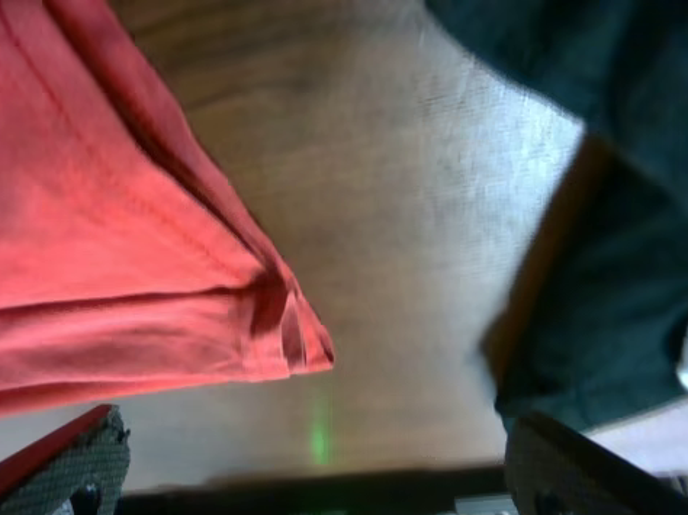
Q: If the black garment at (x=664, y=70) were pushed a little toward the right edge of the frame, would it get farther from the centre?
A: yes
Q: Suppose the image is cut down the middle and the two halves trade places. Would the part of the red cloth at (x=74, y=274) then sit in the left-hand half?
A: no
